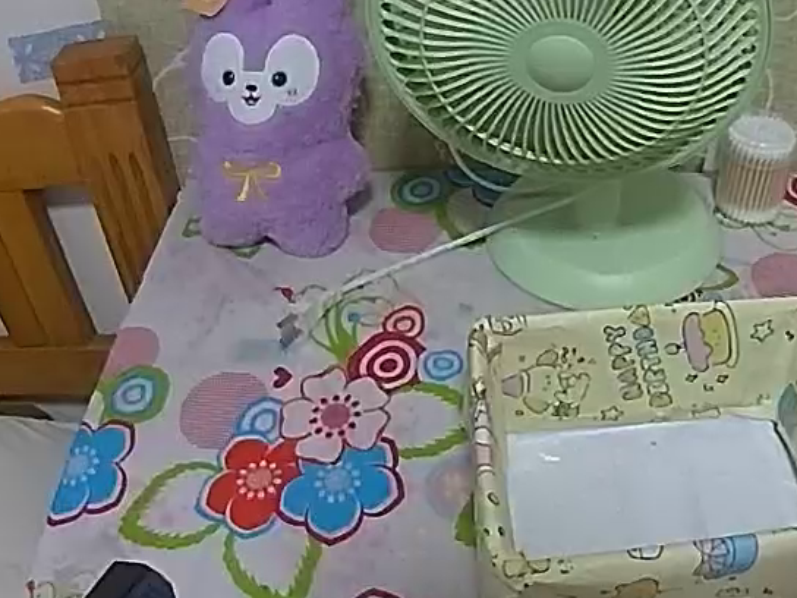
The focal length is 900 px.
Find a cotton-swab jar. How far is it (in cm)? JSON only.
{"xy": [759, 167], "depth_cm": 65.9}
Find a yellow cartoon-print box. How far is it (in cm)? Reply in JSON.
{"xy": [686, 475], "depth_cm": 51.0}
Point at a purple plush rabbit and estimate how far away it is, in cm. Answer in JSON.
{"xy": [279, 101], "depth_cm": 60.0}
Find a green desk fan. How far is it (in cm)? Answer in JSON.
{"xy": [576, 57], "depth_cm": 44.2}
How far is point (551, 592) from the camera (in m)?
0.37
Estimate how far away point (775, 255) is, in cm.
66.4
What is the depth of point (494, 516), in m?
0.39
